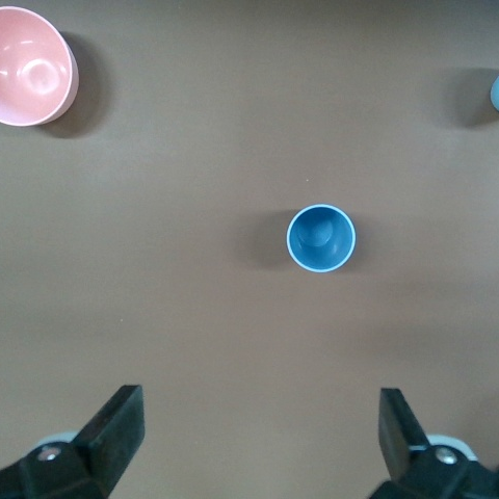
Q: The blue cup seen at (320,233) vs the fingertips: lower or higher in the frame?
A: Higher.
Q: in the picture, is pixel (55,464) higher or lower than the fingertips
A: Lower.
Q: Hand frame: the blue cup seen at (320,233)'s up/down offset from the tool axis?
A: Up 3.8 cm.
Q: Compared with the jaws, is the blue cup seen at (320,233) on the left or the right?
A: Right.
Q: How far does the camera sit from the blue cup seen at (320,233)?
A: 56.0 cm.
